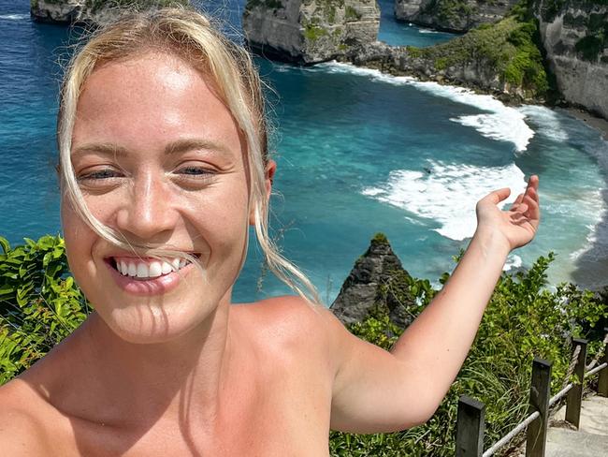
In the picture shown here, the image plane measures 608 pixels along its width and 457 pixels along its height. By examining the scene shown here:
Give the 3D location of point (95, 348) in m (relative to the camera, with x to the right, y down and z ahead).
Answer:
(-0.42, 0.24, 1.40)

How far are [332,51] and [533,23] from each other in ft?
49.0

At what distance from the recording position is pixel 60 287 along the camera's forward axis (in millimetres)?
3918

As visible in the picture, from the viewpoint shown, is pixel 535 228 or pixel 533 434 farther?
pixel 533 434

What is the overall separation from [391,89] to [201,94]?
4653 centimetres

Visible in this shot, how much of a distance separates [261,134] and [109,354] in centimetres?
57

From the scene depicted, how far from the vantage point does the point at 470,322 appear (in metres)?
2.06

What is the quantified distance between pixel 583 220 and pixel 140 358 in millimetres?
27094

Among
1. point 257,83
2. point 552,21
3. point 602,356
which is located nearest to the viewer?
point 257,83

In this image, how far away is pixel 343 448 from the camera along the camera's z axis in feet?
13.2

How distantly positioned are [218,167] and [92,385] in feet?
1.65

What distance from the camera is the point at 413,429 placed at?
424 cm

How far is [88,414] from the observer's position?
1.36m

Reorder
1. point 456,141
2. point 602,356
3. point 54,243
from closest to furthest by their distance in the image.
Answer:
point 54,243 < point 602,356 < point 456,141

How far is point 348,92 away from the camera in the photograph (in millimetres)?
45969

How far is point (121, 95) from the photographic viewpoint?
1288mm

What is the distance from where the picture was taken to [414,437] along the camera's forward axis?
421 cm

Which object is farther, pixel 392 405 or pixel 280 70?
pixel 280 70

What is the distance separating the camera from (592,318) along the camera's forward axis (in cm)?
652

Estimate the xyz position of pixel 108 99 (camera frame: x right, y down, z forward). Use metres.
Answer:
(-0.36, -0.24, 1.29)

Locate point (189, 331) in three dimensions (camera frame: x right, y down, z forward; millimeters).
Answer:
(-239, 214, 1440)

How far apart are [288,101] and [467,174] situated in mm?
15539

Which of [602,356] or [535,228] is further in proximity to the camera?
[602,356]
